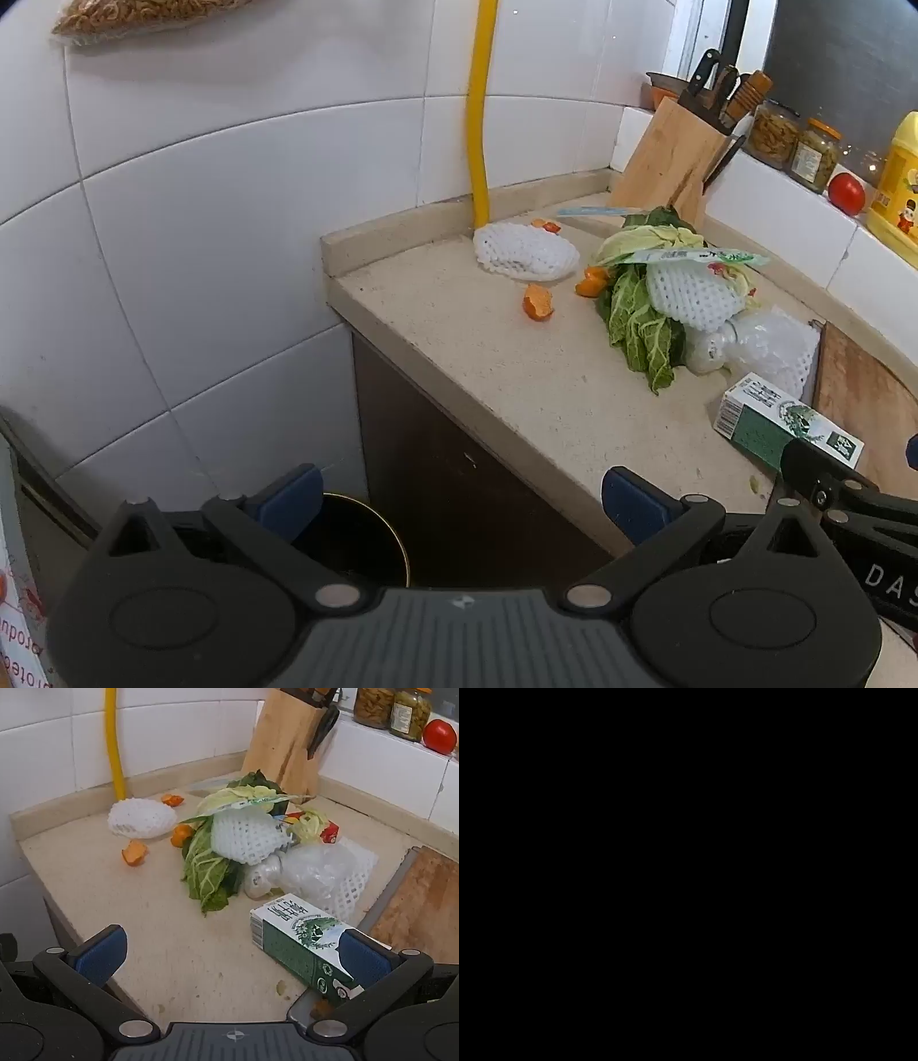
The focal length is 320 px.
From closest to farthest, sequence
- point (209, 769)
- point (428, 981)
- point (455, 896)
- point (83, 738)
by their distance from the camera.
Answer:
point (428, 981) < point (455, 896) < point (83, 738) < point (209, 769)

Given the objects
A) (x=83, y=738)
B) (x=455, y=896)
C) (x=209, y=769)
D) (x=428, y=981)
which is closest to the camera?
(x=428, y=981)

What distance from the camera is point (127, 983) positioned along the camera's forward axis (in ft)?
0.894

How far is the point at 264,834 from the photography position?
36.0cm

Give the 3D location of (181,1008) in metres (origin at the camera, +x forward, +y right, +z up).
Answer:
(0.260, -0.041, -0.114)

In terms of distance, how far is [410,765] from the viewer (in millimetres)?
518

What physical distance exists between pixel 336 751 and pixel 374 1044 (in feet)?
2.161

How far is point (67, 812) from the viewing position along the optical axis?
0.471 meters

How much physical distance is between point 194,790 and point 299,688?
27.6cm

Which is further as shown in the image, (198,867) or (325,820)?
(325,820)

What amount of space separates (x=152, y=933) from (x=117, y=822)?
0.202 metres

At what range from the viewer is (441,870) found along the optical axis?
0.419 metres

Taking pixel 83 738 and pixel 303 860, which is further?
pixel 83 738

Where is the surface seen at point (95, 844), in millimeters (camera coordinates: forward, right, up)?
(438, -190, 41)

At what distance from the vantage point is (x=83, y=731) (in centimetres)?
43.6

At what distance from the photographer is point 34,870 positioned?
1.226ft

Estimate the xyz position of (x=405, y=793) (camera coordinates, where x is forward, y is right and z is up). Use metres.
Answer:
(0.546, 0.335, 0.150)

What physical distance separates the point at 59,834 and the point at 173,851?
18.5 centimetres

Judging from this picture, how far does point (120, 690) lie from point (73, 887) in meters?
0.320

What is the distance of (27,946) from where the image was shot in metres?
0.532

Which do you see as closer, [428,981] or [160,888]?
[428,981]

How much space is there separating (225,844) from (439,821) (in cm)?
42.6

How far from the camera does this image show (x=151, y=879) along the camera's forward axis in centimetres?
39.0
